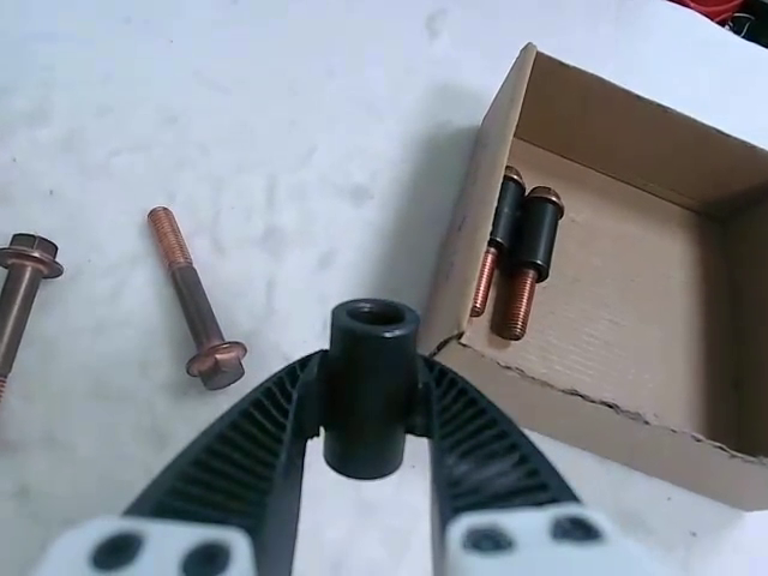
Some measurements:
[request] What width must the gripper clear to close on the black sleeve at (373, 402)? (in inches)
[reply] about 0.8 inches
[request] Figure out the length of the black sleeve at (373, 402). (in inches)
[reply] about 1.6 inches
[request] Which is farther from the spot the photo was taken from, the cardboard box at (600, 114) or the black sleeve at (373, 402)?
[reply] the cardboard box
